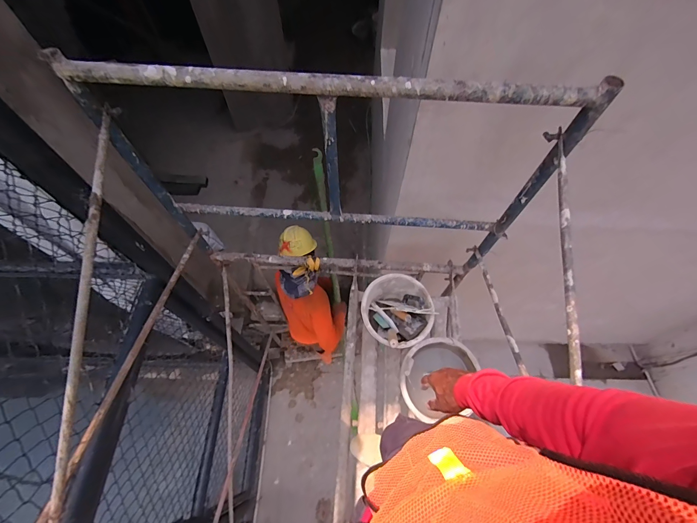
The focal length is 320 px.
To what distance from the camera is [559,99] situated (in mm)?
703

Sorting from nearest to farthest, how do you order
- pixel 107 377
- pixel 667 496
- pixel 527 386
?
pixel 667 496 → pixel 527 386 → pixel 107 377

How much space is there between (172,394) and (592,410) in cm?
192.5

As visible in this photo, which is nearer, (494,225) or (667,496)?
(667,496)

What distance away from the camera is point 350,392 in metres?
1.284

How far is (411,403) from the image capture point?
1082 millimetres

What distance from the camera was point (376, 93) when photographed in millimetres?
721

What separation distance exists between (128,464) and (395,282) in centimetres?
120.1

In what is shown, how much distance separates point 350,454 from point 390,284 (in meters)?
0.647

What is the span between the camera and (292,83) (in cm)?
71.8

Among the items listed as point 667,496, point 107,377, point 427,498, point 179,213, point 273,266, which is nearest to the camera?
point 667,496

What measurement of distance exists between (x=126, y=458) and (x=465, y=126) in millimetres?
1638

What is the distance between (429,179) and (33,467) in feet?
4.796

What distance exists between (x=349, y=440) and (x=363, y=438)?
0.256ft

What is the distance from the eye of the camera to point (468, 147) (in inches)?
42.98

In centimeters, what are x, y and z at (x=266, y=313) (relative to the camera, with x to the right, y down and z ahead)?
(-69.2, 44.2, 275.1)

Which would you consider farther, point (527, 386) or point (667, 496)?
point (527, 386)

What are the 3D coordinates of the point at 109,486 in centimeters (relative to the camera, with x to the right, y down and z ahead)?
(-80.4, 75.8, 109.3)

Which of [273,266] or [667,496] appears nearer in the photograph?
[667,496]

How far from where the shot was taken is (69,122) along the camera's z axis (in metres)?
1.325

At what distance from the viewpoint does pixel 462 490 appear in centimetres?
28.2

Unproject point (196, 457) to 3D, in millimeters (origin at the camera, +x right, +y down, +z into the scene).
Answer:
(-826, 1062, 1761)

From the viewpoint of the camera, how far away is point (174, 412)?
1.528 m
